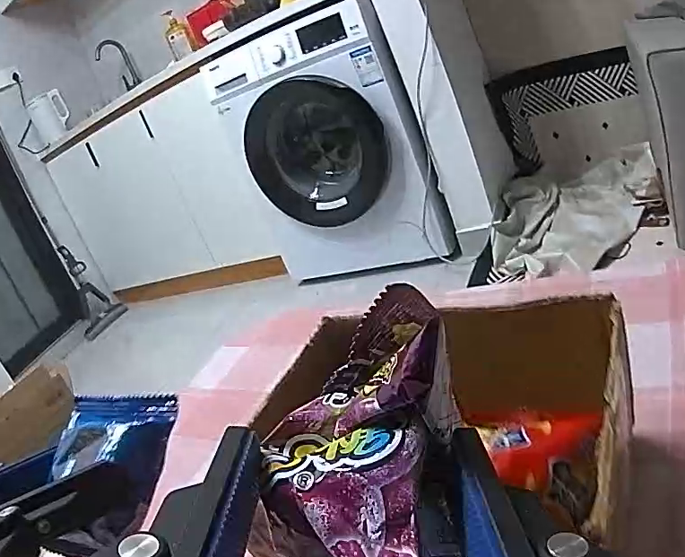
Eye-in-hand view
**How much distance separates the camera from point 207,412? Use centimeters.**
54.9 centimeters, roughly.

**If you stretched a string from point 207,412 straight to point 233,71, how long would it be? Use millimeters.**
Around 1469 millimeters, point to point.

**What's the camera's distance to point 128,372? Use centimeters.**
It's roughly 205.2 centimeters from the lens.

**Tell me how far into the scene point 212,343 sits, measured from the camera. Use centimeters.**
Estimated at 200.2 centimeters.

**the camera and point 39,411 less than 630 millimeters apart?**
Nope

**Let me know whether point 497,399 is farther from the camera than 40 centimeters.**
Nope

